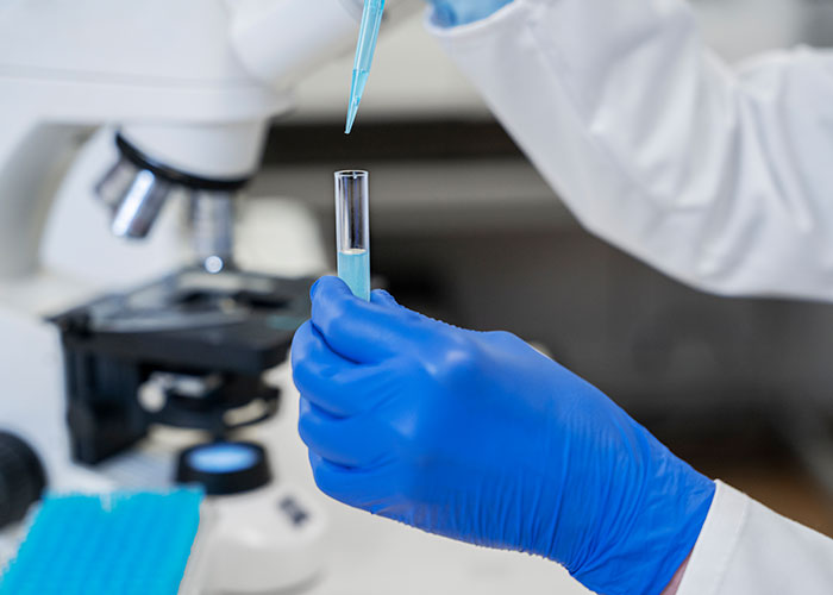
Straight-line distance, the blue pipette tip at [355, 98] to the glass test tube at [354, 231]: 4.4 cm.
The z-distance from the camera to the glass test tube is 39.8 cm.
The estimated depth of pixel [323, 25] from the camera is 49.6 cm.
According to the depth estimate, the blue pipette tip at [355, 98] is 38.9 cm from the camera.
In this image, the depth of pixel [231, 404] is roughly 56.0 cm.
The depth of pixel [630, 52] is 56.8 cm.
